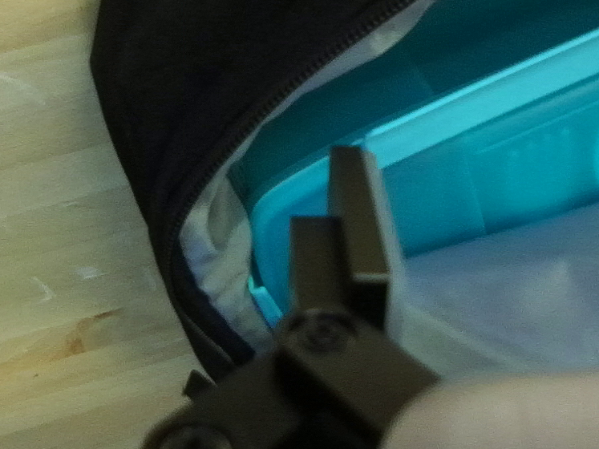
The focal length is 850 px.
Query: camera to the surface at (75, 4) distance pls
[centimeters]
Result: It's 30.3cm away.
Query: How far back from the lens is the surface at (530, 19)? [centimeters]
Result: 26.2cm from the camera.
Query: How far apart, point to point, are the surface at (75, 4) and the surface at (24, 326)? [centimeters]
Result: About 18.8cm.
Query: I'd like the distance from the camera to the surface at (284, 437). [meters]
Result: It's about 0.099m away.
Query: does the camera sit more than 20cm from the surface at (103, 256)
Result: yep
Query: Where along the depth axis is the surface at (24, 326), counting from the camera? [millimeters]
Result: Somewhere near 425mm.
